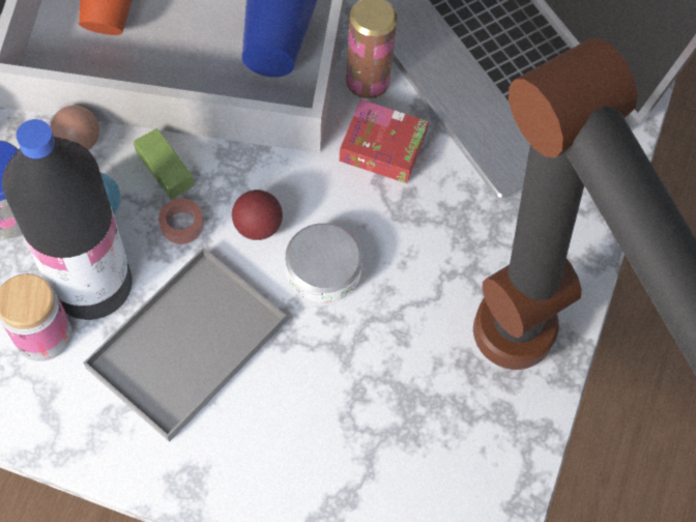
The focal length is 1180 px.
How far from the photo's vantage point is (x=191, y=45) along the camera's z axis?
56.64 inches

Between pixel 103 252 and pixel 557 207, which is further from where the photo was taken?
pixel 103 252

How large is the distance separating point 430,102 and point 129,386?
0.486 meters

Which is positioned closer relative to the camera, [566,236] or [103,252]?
[566,236]

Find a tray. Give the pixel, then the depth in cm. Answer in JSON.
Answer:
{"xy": [184, 343], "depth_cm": 127.3}

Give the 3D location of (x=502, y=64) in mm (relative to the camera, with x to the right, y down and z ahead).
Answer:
(189, -240, 1432)

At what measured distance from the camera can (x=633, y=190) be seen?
0.889 m

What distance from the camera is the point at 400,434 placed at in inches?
48.85

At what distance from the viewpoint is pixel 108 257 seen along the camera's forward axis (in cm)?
118.8

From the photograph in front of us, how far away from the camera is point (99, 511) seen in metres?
1.842

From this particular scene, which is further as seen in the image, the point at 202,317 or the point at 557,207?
the point at 202,317

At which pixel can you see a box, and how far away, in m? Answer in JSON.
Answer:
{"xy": [383, 141], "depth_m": 1.359}

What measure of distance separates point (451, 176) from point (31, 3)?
54.2cm

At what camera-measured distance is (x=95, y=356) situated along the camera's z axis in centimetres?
125.5

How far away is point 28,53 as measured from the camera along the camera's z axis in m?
1.424

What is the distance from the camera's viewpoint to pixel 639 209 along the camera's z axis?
0.888 m

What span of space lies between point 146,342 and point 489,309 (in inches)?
14.58

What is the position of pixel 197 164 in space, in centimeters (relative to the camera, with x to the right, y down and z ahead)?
(-17.4, -11.2, 137.1)

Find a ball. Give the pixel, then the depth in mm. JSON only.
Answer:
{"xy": [257, 214], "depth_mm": 1286}

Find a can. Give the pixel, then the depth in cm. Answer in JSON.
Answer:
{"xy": [371, 48], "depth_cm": 132.0}

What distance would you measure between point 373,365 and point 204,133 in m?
0.343
